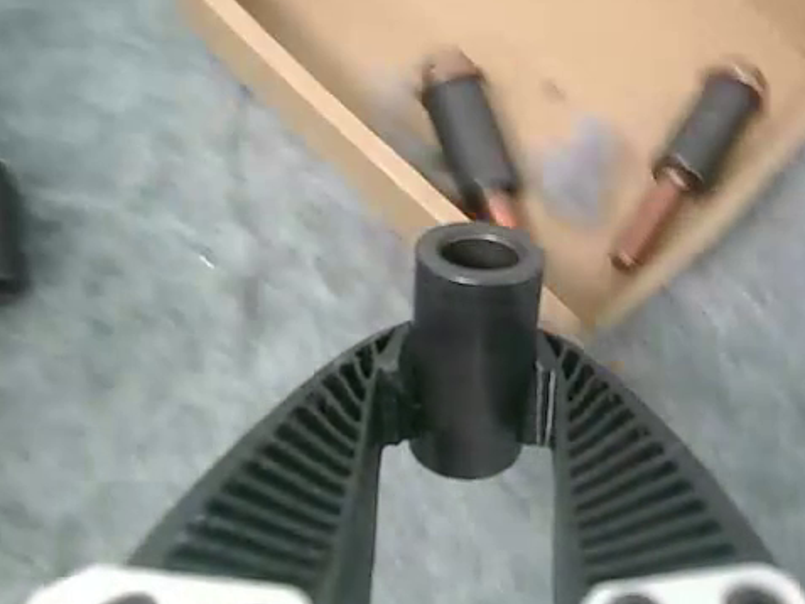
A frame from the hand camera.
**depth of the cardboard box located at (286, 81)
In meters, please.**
0.192m

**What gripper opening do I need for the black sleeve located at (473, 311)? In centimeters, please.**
2.0cm

